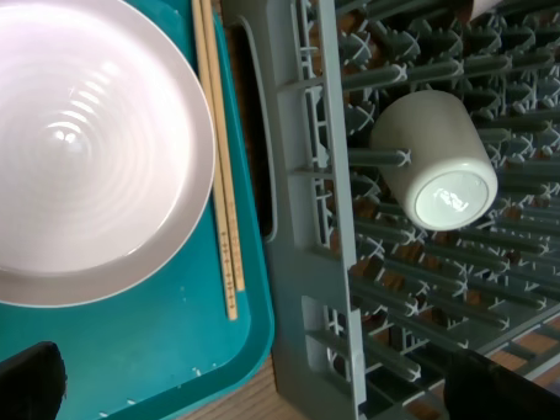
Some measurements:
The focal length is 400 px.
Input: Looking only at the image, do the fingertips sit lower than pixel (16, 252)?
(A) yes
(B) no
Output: A
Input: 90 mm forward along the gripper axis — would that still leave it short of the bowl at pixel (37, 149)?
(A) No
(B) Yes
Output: B
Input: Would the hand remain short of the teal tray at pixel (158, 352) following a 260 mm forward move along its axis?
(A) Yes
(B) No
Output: B
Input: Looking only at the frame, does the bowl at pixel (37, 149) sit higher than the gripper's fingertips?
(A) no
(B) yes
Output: B
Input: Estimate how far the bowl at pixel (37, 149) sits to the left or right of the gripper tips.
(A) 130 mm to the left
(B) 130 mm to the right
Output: A
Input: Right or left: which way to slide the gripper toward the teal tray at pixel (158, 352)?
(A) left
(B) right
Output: A
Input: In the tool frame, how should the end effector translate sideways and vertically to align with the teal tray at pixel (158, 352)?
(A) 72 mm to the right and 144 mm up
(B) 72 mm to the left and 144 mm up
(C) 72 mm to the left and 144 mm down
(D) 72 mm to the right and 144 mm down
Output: C
